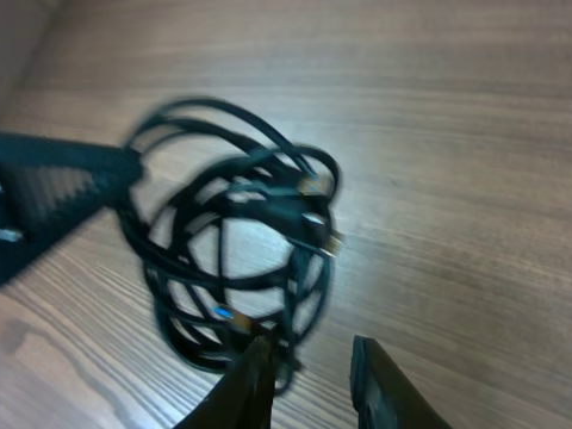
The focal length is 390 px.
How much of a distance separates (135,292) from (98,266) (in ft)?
0.255

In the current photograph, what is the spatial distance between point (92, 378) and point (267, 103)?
367 mm

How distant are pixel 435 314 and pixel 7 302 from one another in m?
0.568

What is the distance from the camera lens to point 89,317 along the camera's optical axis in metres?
0.477

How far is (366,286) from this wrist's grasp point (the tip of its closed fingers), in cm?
24.5

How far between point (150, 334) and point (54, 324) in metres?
0.163

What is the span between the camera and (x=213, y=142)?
1.531ft

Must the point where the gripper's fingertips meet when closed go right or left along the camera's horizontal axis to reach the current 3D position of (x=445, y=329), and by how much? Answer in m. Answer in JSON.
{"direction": "right", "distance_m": 0.116}

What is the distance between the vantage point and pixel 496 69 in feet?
1.083

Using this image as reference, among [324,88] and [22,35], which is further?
[22,35]

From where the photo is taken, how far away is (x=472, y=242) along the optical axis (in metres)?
0.299

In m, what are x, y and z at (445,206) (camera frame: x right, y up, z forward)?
(0.135, 0.007, 0.317)

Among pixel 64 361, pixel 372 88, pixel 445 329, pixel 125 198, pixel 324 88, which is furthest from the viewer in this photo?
pixel 64 361

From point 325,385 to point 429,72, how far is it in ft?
0.990

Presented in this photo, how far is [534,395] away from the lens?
0.825 feet

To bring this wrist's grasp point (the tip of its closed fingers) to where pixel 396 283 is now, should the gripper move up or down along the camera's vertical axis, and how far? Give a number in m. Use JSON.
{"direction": "down", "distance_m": 0.023}

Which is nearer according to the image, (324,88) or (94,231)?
(324,88)

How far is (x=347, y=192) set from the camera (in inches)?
14.35

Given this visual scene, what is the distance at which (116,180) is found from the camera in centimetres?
19.4

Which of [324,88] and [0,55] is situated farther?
[0,55]

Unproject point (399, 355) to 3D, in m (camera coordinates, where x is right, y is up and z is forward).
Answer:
(0.091, -0.112, 0.301)

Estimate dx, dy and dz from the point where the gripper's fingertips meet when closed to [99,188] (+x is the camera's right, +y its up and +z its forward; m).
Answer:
(-0.096, 0.047, 0.096)

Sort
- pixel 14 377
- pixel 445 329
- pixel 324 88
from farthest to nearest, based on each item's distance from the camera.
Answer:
pixel 14 377 > pixel 324 88 > pixel 445 329

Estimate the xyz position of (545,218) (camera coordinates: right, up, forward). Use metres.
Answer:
(0.198, -0.003, 0.279)

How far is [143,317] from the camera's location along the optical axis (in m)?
0.437

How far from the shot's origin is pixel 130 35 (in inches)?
24.55

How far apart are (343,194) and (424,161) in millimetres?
80
